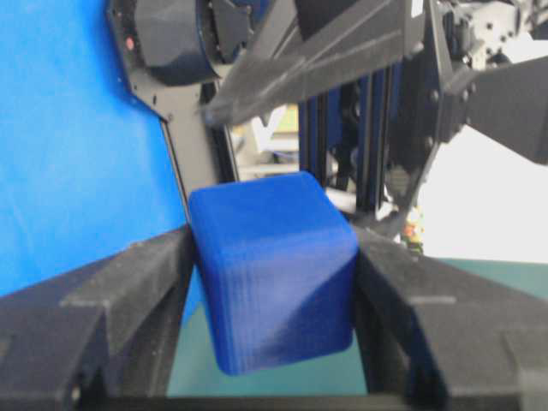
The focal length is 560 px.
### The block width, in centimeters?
3.8

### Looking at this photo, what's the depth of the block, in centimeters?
13.2

